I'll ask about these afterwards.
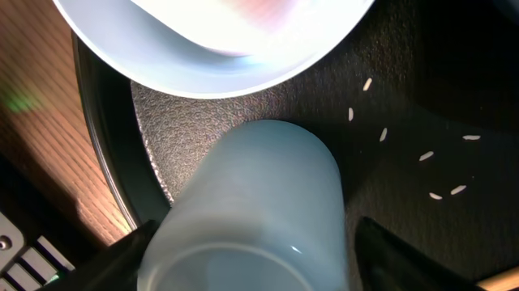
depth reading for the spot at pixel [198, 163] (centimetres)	15
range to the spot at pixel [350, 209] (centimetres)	14
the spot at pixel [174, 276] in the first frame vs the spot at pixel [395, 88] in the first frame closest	spot at pixel [174, 276] in the first frame
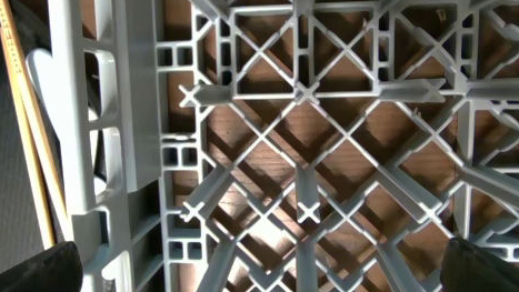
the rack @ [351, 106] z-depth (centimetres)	24
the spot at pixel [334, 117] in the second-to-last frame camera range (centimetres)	13
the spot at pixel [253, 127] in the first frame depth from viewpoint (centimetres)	13
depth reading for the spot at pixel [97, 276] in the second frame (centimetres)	18
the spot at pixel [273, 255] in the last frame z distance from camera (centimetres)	27
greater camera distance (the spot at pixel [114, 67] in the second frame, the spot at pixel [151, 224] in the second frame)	spot at pixel [151, 224] in the second frame
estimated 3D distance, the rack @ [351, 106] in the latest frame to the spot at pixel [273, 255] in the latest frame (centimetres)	12
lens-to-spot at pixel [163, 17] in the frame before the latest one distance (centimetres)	13
